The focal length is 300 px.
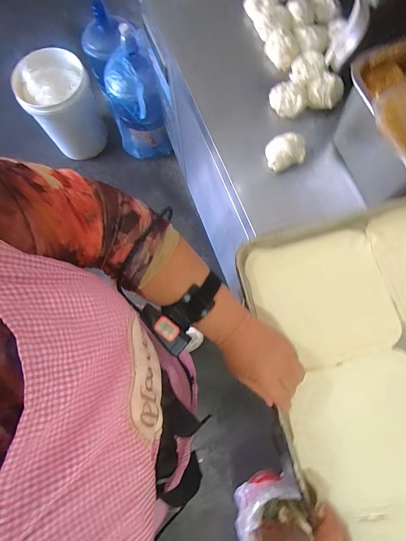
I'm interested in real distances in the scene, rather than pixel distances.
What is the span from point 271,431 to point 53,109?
1.55 m

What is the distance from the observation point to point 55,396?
18.4 cm

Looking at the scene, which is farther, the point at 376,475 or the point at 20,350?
the point at 376,475

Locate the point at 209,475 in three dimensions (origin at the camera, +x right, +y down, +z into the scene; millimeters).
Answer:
(28, 843, 1163)

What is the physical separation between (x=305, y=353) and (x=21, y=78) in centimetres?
149.8

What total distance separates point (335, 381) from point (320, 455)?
0.10 meters

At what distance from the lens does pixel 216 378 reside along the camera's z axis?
1227mm

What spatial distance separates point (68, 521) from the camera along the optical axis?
0.18 m

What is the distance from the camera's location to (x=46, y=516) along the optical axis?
0.562ft

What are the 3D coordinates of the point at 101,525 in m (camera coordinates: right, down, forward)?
(-0.070, 0.175, 0.192)

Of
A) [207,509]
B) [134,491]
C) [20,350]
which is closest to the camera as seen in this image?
[20,350]

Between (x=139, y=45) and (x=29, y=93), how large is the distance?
502 mm

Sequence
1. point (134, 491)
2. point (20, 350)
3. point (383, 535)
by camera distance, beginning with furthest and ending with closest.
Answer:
1. point (383, 535)
2. point (134, 491)
3. point (20, 350)

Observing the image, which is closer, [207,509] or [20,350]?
[20,350]

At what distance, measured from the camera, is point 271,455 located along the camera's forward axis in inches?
44.70

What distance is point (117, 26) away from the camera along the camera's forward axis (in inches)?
44.10

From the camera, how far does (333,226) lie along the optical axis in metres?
0.45

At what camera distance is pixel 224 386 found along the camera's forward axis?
1220 millimetres

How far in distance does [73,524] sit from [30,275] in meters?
0.17

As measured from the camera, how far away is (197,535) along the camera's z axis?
43.26 inches

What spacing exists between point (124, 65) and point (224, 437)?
5.029 ft

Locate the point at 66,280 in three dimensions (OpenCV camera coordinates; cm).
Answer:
(-11.1, 0.9, 24.0)

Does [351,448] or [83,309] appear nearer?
[83,309]
